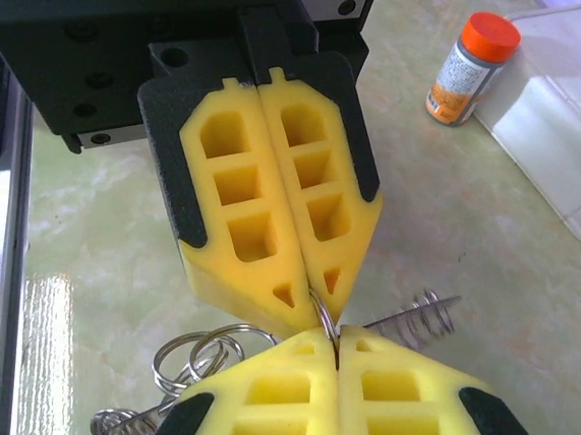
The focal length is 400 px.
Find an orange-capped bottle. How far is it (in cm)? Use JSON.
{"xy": [489, 39], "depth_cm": 35.3}
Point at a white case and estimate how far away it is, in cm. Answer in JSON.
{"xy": [566, 107], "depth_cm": 36.1}
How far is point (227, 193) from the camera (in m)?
0.096
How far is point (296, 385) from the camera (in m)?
0.072
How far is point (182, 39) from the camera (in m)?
0.100
